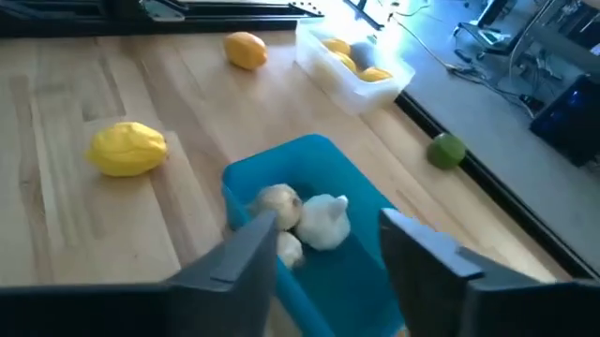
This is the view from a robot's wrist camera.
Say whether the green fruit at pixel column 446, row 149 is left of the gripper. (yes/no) No
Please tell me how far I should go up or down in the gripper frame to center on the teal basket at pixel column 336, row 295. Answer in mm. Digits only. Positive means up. -154
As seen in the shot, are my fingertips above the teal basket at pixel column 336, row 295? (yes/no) Yes
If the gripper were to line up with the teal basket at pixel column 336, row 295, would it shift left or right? right
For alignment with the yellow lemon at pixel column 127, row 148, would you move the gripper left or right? left
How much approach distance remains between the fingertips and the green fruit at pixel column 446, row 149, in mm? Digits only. 313
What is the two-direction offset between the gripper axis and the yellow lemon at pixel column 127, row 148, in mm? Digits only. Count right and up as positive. -179, -26
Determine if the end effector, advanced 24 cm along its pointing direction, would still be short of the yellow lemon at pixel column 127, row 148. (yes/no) No
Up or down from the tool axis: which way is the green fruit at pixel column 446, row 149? down
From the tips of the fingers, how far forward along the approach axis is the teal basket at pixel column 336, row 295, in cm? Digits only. 12.7
